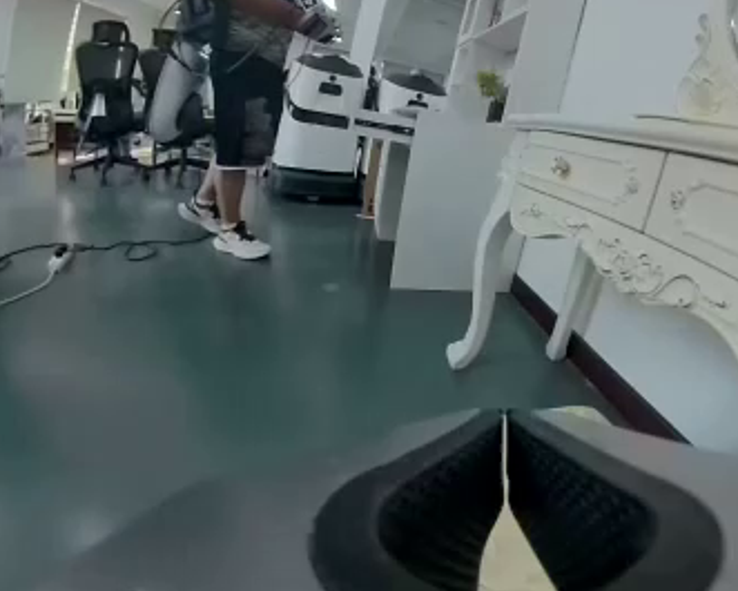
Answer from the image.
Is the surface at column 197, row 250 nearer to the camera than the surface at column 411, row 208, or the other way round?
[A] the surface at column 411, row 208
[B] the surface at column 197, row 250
A

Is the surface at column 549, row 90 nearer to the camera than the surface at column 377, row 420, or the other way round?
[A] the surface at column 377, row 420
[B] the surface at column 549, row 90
A

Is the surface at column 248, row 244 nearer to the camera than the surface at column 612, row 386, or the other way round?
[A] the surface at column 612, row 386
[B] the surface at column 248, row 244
A

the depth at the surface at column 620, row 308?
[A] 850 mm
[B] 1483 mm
A

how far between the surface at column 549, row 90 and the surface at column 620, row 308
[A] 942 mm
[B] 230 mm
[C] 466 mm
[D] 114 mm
A

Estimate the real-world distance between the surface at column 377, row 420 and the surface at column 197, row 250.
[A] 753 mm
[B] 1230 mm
B

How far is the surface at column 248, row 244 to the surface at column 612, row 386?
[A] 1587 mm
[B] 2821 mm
A

